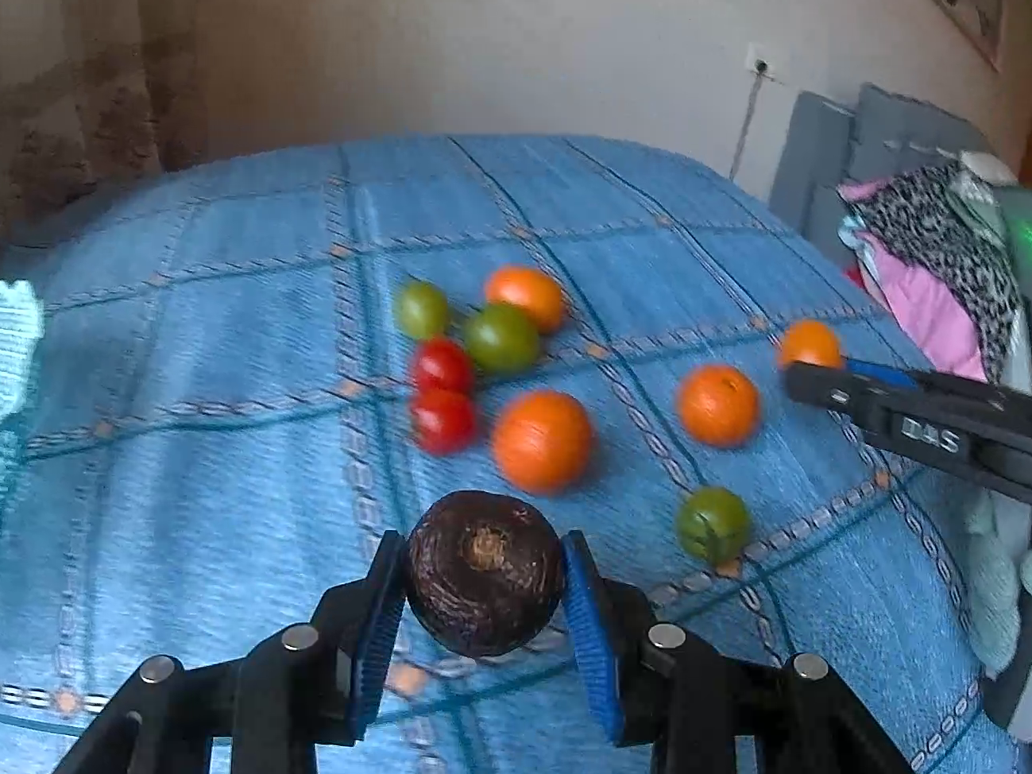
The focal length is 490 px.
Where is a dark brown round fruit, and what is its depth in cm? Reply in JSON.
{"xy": [485, 581], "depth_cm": 10.0}
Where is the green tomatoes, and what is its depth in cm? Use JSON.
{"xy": [503, 335], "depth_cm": 21.5}
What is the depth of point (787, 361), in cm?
21.5
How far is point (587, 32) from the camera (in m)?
0.888
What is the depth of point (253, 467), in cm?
18.2
